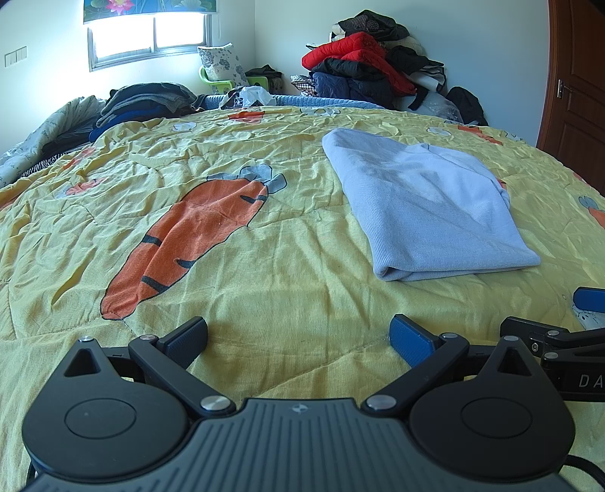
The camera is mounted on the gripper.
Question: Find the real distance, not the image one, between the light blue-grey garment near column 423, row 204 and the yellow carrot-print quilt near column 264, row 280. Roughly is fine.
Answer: 5 inches

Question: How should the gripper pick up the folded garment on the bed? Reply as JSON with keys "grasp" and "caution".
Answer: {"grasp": "pinch the folded layers together at an edge and lift slowly", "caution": "don't catch the quilt underneath or let the folds come open"}

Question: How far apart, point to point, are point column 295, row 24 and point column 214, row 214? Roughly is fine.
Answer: Roughly 106 inches in a straight line.

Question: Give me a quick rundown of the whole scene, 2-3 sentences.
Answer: A bed covered with a yellow carrot-print quilt fills most of the view, with a folded light blue garment lying on it. Clothes are heaped up at the far side, with a window at the back left and a door on the right. Black gripper jaws show along the bottom edge, and part of another black device is at the lower right.

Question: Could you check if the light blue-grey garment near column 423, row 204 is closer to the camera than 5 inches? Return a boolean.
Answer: False

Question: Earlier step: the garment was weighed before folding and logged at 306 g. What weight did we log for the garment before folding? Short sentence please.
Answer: The garment was logged at 306 g.

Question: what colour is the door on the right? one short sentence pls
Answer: The door is dark reddish-brown.

